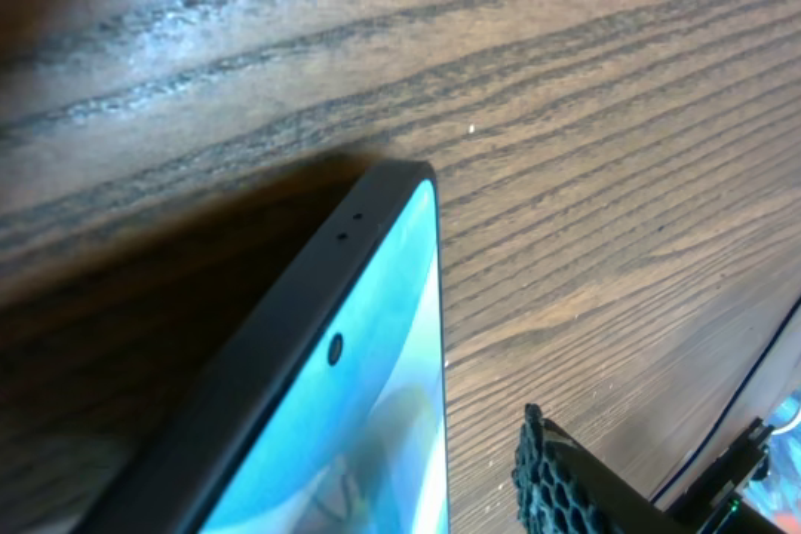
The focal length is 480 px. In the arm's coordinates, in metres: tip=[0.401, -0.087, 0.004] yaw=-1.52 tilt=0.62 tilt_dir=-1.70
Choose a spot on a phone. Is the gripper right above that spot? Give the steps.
Phone: at (298, 450)
Where the gripper would land: (366, 387)
Error right in the image ≈ -0.026 m
Error up in the image ≈ 0.032 m, ignoring height (the point only appears below the landing spot because of the viewpoint)
Image right, in the arm's axes = (cos(yaw), sin(yaw)) = (cos(-1.52), sin(-1.52)) = (0.051, -0.999)
Image up, in the arm's axes = (-sin(yaw), cos(yaw)) = (0.999, 0.051)
Move = error right * image right + error up * image up = -0.026 * (0.051, -0.999) + 0.032 * (0.999, 0.051) = (0.031, 0.028) m
Goal = tip + move = (0.401, -0.087) + (0.031, 0.028) = (0.432, -0.059) m
Length of the move = sqrt(0.031^2 + 0.028^2) = 0.042 m
Lined up (within 0.02 m)? 0.042 >= 0.02, so no
